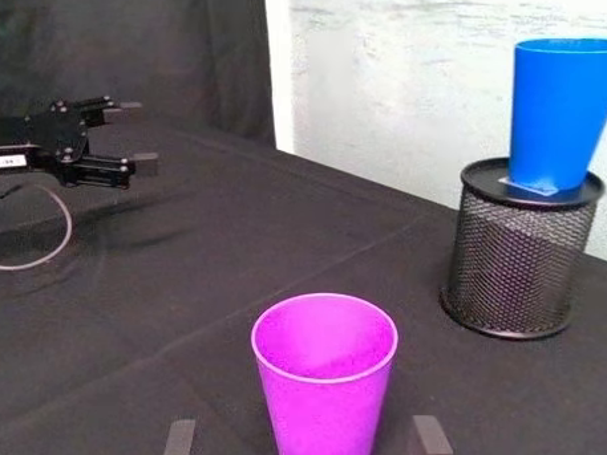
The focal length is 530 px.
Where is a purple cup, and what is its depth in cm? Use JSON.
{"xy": [326, 393], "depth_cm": 20.5}
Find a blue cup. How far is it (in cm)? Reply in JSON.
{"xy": [567, 109], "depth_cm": 29.4}
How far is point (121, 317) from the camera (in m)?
0.395
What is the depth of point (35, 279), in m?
0.451
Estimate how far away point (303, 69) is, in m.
1.046
